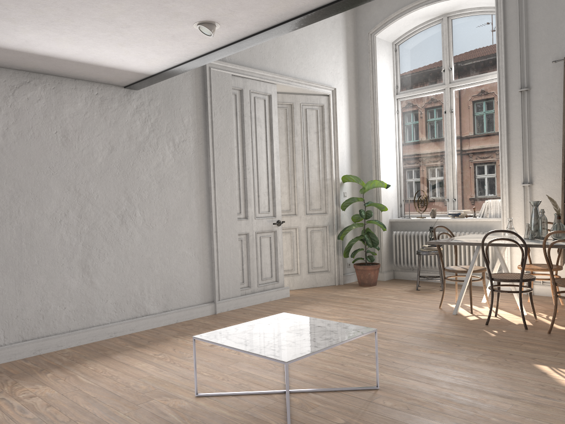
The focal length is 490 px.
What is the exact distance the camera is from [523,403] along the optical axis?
9.43 feet

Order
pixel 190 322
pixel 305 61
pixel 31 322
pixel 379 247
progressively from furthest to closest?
pixel 379 247
pixel 305 61
pixel 190 322
pixel 31 322

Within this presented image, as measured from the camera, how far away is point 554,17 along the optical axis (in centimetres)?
573

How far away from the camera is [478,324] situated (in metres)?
4.72

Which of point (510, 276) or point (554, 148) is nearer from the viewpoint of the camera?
point (510, 276)

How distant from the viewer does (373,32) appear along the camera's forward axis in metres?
7.47

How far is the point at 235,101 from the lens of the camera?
597 centimetres

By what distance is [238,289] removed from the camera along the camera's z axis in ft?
19.4

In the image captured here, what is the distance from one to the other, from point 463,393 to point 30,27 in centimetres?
367

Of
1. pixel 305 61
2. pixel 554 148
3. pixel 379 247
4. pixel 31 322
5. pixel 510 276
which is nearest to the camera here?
pixel 31 322

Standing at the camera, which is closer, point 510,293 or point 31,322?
point 31,322

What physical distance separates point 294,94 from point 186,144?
2233mm

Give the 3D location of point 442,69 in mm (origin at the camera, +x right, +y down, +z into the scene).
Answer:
(2371, -2164, 7238)

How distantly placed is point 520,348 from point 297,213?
12.2ft

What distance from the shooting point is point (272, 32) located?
137 inches

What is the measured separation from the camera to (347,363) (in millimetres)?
3718

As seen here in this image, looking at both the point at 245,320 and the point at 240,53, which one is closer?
the point at 245,320

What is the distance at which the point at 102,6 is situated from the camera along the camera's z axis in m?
2.96

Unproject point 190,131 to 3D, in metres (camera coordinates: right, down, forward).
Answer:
(-1.02, -0.95, 5.45)

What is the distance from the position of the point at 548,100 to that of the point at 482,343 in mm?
3323

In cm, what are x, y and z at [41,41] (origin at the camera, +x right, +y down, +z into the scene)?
(-173, -125, 351)

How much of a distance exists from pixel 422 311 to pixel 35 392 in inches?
150

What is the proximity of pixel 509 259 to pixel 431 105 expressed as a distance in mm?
2617
